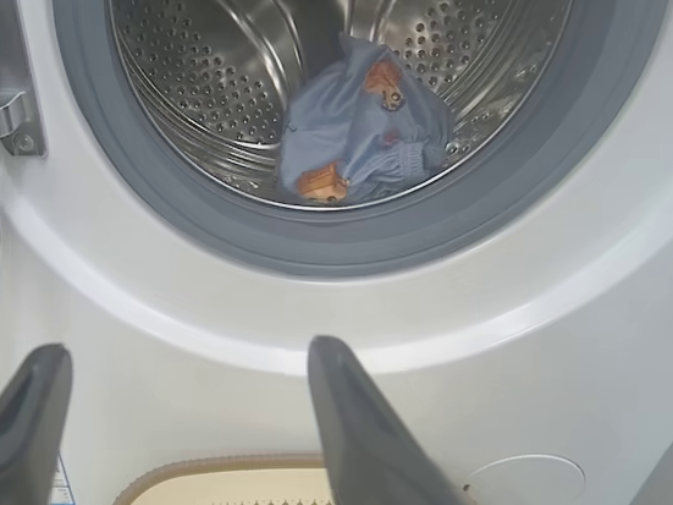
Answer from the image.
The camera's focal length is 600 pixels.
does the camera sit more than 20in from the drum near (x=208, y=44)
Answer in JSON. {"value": true}
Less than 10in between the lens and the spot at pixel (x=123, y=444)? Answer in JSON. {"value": false}
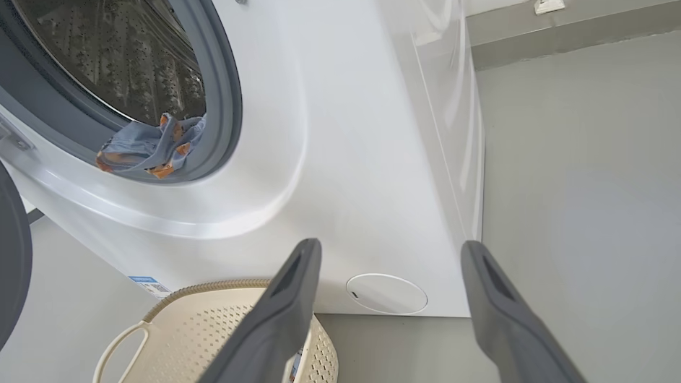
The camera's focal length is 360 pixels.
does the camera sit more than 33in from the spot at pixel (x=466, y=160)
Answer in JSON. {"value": false}
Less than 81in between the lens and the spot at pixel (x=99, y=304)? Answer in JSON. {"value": true}
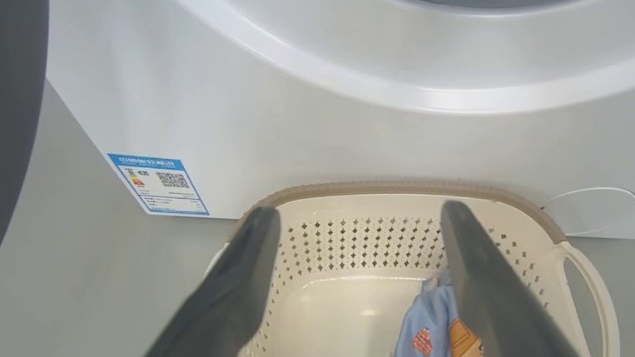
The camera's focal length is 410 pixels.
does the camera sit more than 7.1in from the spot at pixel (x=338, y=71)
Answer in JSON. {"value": true}
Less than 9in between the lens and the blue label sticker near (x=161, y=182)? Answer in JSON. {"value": false}
